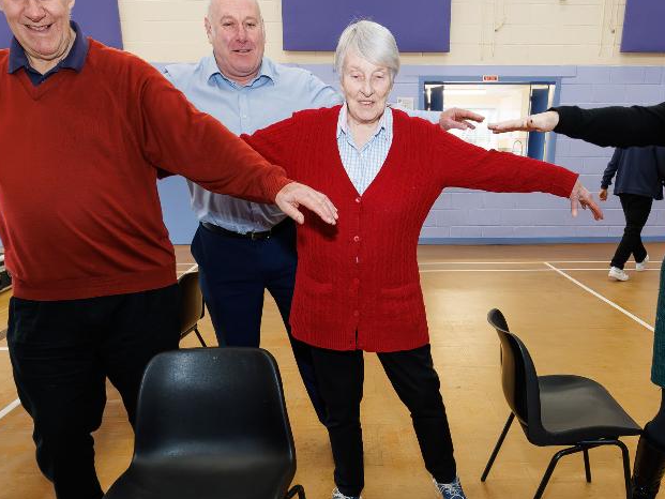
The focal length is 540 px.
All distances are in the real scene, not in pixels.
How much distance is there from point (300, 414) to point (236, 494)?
1.50 meters

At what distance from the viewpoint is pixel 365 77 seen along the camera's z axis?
1.63m

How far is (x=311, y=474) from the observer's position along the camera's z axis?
2.51 meters

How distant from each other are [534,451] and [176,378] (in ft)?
6.07

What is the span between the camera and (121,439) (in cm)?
290

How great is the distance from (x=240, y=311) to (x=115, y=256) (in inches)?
27.7

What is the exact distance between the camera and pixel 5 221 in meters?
1.70

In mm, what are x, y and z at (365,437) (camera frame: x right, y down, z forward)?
(184, 1010, 2796)

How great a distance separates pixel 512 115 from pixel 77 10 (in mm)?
6396

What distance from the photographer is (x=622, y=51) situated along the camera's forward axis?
7059mm

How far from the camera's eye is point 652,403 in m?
3.04

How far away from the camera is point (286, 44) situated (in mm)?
7129

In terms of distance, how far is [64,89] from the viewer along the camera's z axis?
1.66m

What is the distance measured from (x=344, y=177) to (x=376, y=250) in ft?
0.83

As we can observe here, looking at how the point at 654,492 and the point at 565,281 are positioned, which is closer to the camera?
the point at 654,492

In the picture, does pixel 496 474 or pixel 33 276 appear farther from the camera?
pixel 496 474

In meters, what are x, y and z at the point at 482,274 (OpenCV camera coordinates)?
(1.71, 0.30, 5.95)

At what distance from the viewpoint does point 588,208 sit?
5.91 ft

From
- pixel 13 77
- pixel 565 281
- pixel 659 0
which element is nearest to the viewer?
pixel 13 77

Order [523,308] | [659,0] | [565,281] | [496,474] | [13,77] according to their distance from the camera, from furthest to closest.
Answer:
[659,0] → [565,281] → [523,308] → [496,474] → [13,77]

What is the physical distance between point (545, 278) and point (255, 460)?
4.77 meters

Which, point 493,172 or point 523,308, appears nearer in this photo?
point 493,172

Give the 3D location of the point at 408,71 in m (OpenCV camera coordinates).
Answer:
(1.04, -2.35, 7.24)
